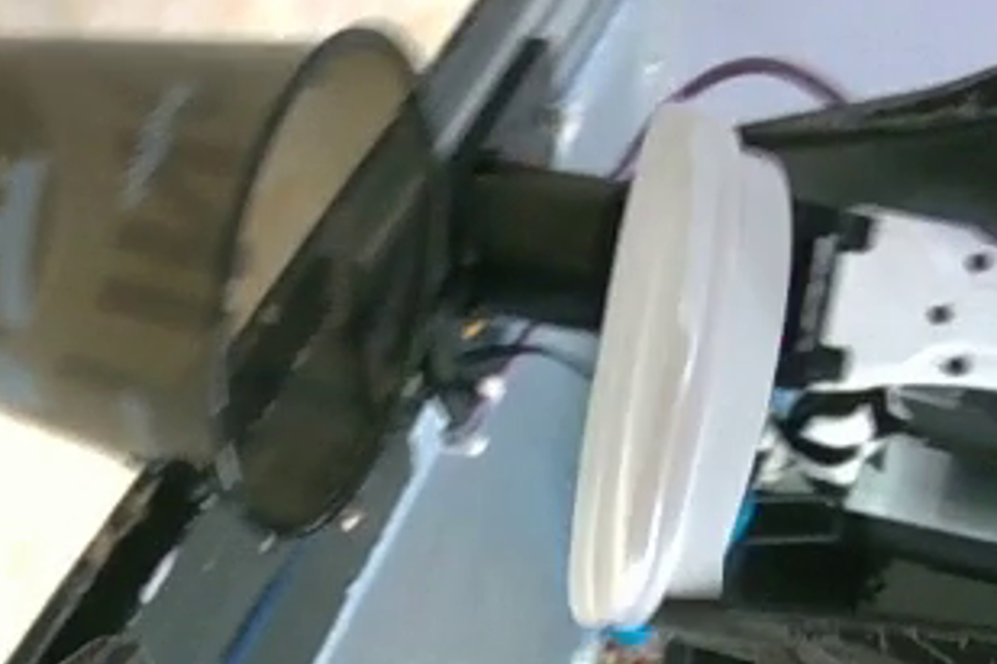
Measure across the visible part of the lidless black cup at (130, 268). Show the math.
Real span ≈ 6.9 cm
Edge pixels: (125, 39), (135, 458)
Span in the image = sqrt((135 - 125)^2 + (458 - 39)^2) = 419 px
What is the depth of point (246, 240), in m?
0.201
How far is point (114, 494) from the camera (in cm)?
36.7
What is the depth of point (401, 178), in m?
0.254
